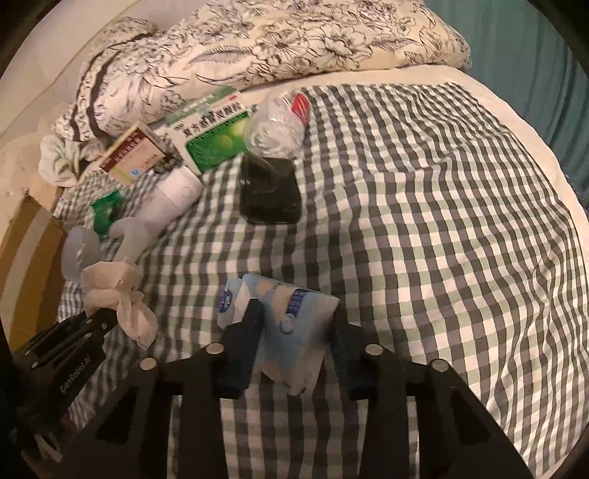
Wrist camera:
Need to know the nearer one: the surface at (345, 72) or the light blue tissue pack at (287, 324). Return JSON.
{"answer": "light blue tissue pack at (287, 324)"}
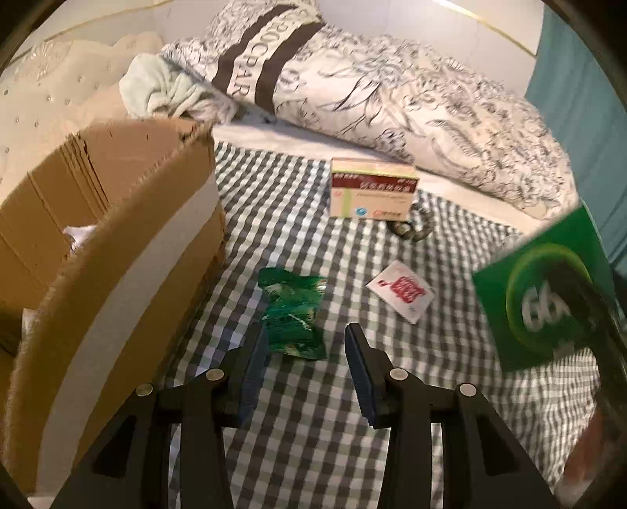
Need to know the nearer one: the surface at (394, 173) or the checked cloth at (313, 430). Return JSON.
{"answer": "checked cloth at (313, 430)"}
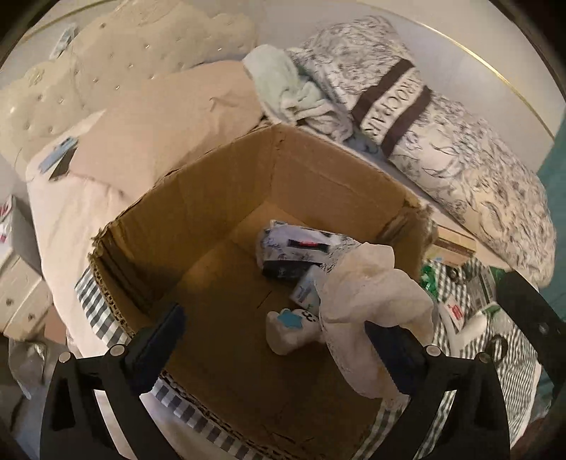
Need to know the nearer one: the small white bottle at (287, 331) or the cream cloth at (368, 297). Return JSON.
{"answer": "cream cloth"}
